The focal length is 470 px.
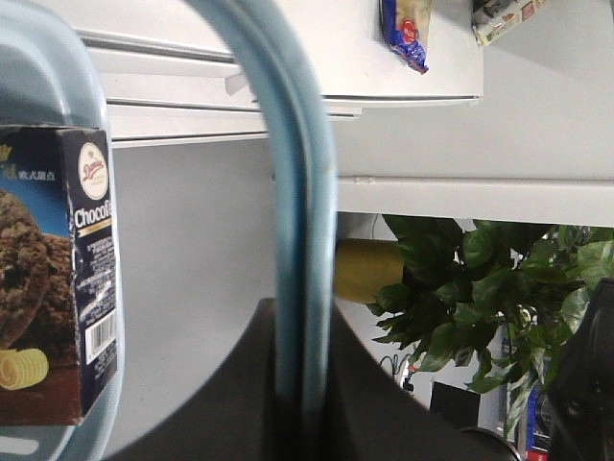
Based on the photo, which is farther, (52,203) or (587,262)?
(587,262)

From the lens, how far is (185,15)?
1.025ft

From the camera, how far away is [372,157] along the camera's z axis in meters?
1.401

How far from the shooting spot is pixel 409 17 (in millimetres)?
588

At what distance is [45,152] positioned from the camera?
18.1 centimetres

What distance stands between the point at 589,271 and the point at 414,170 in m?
0.551

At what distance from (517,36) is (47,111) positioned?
3.876 feet

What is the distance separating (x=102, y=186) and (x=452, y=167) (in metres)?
1.191

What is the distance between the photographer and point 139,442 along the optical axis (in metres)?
0.061

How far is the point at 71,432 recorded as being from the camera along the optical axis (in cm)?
21.7

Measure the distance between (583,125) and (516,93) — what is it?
0.166 meters

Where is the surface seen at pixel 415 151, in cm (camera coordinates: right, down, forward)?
(33.0, -17.2, 132.9)

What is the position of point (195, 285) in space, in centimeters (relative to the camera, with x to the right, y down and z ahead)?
(-28.3, 20.1, 131.3)

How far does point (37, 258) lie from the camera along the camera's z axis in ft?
0.638

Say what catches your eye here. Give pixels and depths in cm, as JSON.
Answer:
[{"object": "green plant", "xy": [480, 289], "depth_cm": 146.0}]

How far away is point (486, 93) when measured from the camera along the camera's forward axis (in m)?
1.202

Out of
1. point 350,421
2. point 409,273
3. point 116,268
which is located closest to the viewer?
point 350,421

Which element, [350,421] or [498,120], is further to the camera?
[498,120]
